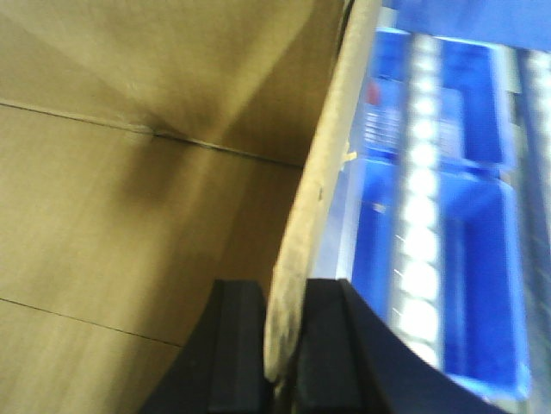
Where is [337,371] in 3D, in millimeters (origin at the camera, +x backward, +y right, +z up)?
(-82, 12, -34)

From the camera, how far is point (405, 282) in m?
0.388

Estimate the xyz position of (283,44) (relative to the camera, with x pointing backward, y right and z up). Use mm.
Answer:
(-237, 5, 82)

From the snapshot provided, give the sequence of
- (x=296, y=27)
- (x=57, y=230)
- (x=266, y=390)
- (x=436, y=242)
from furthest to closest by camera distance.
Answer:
(x=436, y=242) → (x=57, y=230) → (x=296, y=27) → (x=266, y=390)

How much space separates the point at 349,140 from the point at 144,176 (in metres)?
0.188

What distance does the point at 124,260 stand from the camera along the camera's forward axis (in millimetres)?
300

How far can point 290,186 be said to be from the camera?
33.4cm

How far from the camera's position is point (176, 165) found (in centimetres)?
33.8

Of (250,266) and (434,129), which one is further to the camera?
(434,129)

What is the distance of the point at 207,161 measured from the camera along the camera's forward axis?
339mm

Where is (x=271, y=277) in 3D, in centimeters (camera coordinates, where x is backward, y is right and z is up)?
(-30.0, -0.2, -6.0)

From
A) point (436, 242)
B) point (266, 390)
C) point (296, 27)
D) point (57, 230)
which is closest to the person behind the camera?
point (266, 390)

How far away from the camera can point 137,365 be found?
26.9cm

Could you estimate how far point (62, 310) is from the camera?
0.285m

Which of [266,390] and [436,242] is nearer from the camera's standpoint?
[266,390]

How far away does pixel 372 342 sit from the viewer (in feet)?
0.276

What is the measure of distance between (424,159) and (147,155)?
301 millimetres

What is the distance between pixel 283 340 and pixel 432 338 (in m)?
0.324

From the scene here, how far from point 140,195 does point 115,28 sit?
0.122 metres

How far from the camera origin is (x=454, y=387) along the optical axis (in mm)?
69

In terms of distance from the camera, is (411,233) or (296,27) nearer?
(296,27)
